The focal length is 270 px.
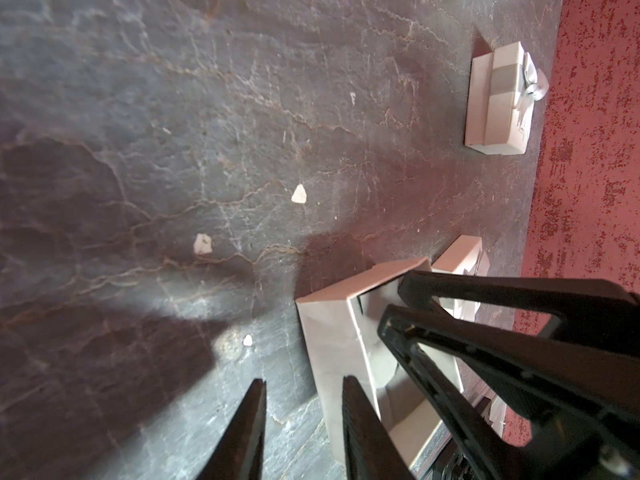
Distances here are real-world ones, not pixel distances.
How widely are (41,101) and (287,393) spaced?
13.5 centimetres

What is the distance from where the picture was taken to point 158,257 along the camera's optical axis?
0.083m

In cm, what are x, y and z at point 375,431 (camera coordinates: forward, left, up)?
(7.1, -1.4, -4.6)

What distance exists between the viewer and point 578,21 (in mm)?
544

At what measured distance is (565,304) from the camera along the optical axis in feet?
0.376

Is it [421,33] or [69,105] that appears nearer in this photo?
[69,105]

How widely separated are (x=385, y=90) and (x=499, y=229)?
0.326 metres

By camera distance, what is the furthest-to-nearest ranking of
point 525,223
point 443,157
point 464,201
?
1. point 525,223
2. point 464,201
3. point 443,157

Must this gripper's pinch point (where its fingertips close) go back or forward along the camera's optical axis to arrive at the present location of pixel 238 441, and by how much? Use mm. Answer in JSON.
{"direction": "back", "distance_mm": 29}

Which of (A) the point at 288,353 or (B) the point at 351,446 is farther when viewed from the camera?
(A) the point at 288,353

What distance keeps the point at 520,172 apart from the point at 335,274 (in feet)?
1.482

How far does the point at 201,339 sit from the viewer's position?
9.7 centimetres

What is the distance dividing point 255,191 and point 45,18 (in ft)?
0.223

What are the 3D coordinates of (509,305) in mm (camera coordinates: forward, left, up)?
(123, -82, -26)

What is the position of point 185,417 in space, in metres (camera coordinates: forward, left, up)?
(0.096, 0.050, -0.061)

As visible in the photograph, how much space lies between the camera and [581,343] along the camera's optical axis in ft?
0.381

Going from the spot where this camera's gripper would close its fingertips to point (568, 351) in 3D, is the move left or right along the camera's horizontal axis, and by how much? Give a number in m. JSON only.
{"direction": "right", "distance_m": 0.081}

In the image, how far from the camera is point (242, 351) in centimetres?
11.1

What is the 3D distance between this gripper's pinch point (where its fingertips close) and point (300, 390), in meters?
0.050

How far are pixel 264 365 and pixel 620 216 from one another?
2.215 feet

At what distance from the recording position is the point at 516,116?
23.8 centimetres

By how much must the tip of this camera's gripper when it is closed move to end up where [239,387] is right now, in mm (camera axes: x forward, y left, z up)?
(16, 29, -8)

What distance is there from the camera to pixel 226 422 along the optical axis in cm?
10.9

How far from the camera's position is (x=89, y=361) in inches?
2.90

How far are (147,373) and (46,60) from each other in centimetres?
8.5

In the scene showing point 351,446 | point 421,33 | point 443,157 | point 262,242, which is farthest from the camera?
point 443,157

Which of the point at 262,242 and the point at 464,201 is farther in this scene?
the point at 464,201
